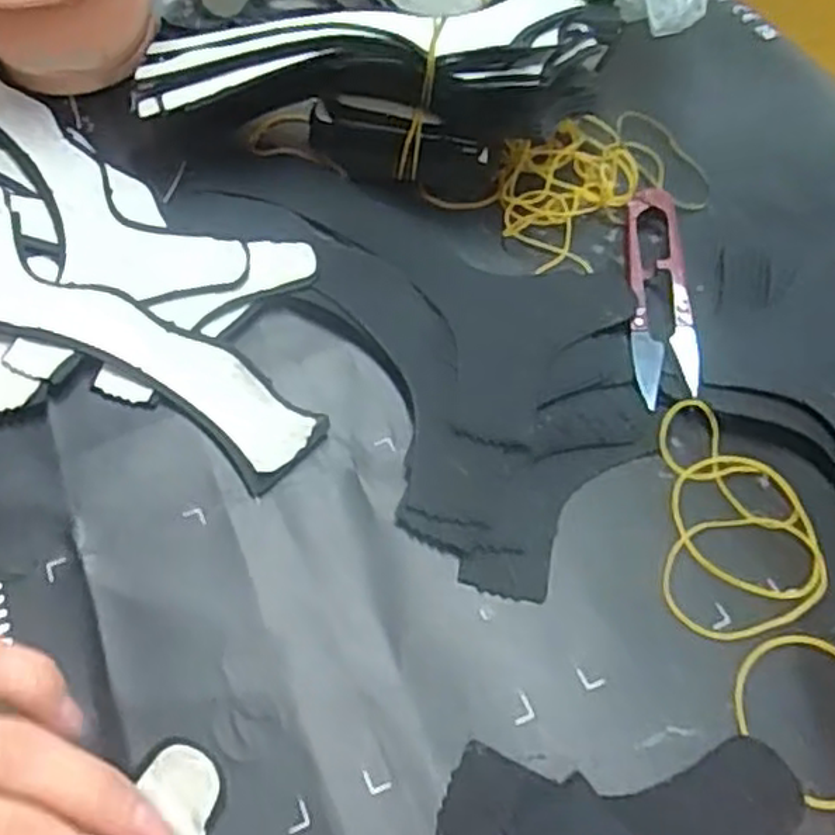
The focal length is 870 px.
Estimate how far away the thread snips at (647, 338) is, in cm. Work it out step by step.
Edges: (656, 187), (690, 396)
Actual size ~ 8.3 cm
Apparent size = sqrt((690 - 656)**2 + (396 - 187)**2) = 212 px
Depth = focal length * actual size / apparent size = 870 * 8.3 / 212 = 34.1 cm
